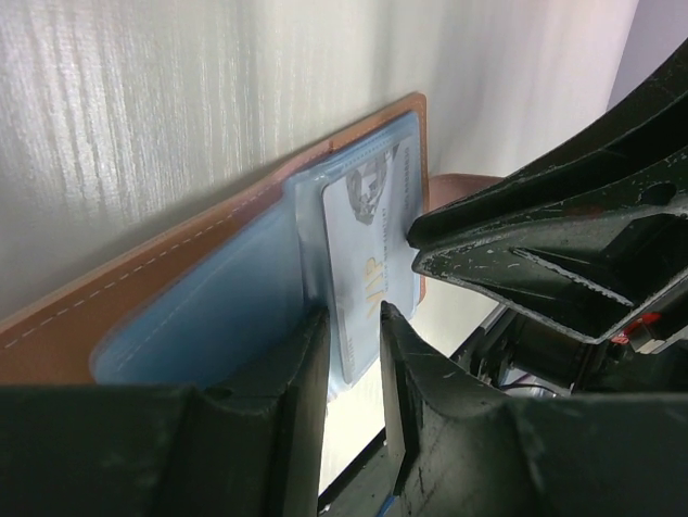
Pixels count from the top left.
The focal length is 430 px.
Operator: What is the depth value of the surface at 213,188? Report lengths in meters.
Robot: ~0.102 meters
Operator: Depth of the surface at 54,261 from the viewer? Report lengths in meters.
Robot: ~0.079 meters
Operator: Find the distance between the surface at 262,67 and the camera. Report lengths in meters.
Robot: ~0.103 meters
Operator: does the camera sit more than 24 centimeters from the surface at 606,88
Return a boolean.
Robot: true
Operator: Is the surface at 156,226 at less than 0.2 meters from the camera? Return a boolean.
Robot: true
